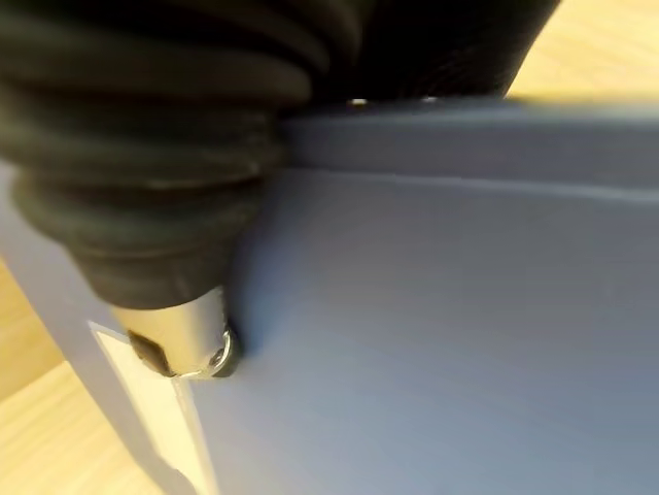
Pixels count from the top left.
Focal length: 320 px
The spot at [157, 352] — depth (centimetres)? Looks like 9 cm.
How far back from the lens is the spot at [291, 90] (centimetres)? 6 cm.
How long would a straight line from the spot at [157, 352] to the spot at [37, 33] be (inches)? Roughly 3 in in a straight line.
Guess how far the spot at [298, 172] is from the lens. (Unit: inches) I'd estimate 3 in.
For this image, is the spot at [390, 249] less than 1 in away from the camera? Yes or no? no
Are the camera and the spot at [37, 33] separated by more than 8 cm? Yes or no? no
